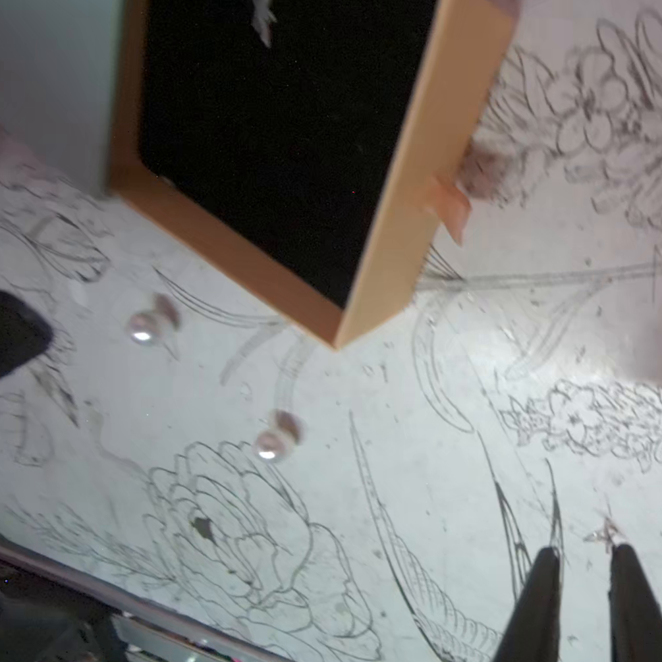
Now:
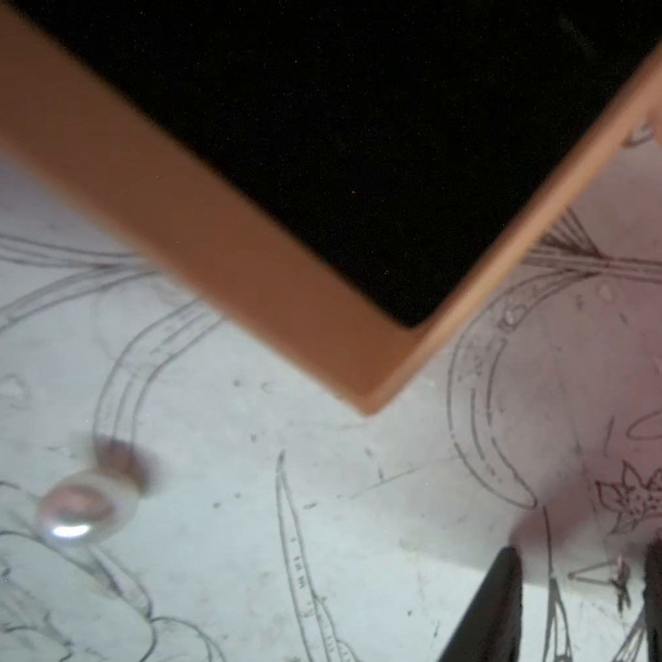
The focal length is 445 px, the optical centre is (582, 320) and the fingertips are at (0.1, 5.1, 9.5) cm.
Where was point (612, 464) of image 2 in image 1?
[504, 398]
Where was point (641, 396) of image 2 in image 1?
[505, 353]
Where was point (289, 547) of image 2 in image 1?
[362, 470]
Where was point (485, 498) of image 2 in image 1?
[447, 429]
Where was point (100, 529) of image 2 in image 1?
[278, 456]
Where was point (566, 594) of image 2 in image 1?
[507, 494]
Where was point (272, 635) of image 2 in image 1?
[364, 534]
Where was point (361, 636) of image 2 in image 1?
[408, 532]
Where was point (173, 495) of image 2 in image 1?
[309, 442]
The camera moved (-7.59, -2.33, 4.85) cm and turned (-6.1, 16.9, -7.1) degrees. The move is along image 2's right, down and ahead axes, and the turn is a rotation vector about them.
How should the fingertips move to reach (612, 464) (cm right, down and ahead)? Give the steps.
In image 1: (504, 398)
Lens distortion: small
Corrected for the turn = (504, 398) rotated by (6.1, -16.9, 7.1) degrees = (352, 335)
Disparity in x = 352 - 612 = -260 px
Pixels from centre = 352 - 582 = -230 px
Depth = (focal length * move right - pixels from centre * move ahead) / disparity = (445 * (-7.59) - (-230) * 4.85) / (-260) = (-3377.55 - (-1115.5)) / (-260) = -2262.05 / (-260) = 8.7 cm
Right of the camera: about 0.6 cm
Down from the camera: about 2.6 cm
Offset = (right, down, depth) - fingertips = (0.6, 2.6, 8.7) - (0.1, 5.1, 9.5) = (0.5, -2.5, -0.8) cm
Between the fingers? no
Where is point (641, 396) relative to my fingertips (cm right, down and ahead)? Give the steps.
In image 1: (505, 353)
Lens distortion: small
Corrected for the turn = (505, 353) rotated by (6.1, -16.9, 7.1) degrees = (358, 287)
Disparity in x = 358 - 641 = -283 px
Pixels from centre = 358 - 582 = -224 px
Depth = (focal length * move right - pixels from centre * move ahead) / disparity = (445 * (-7.59) - (-224) * 4.85) / (-283) = (-3377.55 - (-1086.4)) / (-283) = -2291.15 / (-283) = 8.1 cm
Right of the camera = (x - centre x) * depth / focal length = (641 - 582) * 8.1 / 445 = 1.1 cm
Down from the camera = (y - centre y) * depth / focal length = (396 - 320) * 8.1 / 445 = 1.4 cm
Offset = (right, down, depth) - fingertips = (1.1, 1.4, 8.1) - (0.1, 5.1, 9.5) = (1.0, -3.7, -1.4) cm
Between the fingers? no
